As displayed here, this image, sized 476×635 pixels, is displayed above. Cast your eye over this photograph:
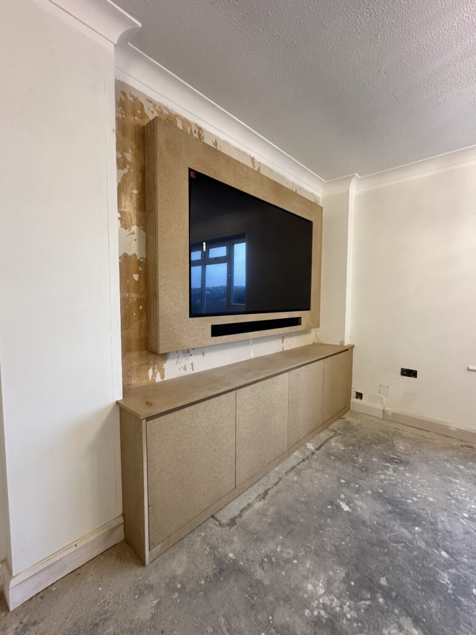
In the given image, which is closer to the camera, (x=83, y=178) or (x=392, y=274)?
(x=83, y=178)

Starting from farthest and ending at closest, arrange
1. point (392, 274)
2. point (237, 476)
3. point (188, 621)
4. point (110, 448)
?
1. point (392, 274)
2. point (237, 476)
3. point (110, 448)
4. point (188, 621)

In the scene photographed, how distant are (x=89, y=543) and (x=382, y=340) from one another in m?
3.03

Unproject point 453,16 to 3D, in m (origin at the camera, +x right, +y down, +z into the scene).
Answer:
(1.01, -1.41, 1.26)

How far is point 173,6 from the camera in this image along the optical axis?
48.8 inches

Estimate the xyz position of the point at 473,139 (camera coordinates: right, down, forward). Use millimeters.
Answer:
(1998, -1514, 2289)

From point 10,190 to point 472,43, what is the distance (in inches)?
92.5

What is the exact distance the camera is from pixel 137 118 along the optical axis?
5.27 ft

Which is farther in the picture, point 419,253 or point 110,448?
point 419,253

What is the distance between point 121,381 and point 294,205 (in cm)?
221

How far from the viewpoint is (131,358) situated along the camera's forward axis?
1635 millimetres

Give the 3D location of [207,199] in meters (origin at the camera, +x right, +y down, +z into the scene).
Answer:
(-0.21, -0.80, 1.82)

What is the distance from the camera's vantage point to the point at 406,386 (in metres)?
2.88

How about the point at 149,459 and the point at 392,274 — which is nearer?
the point at 149,459

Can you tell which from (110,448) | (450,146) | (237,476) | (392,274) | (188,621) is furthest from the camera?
(392,274)

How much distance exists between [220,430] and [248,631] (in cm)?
82

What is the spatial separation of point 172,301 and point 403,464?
7.35ft

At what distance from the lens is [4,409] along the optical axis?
1.11 metres

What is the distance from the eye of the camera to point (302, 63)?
1.53 meters

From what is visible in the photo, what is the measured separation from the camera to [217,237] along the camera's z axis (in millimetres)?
1891

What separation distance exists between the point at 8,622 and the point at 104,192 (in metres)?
1.89

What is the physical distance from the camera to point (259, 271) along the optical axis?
229 cm

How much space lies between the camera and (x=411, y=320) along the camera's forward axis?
2840 mm
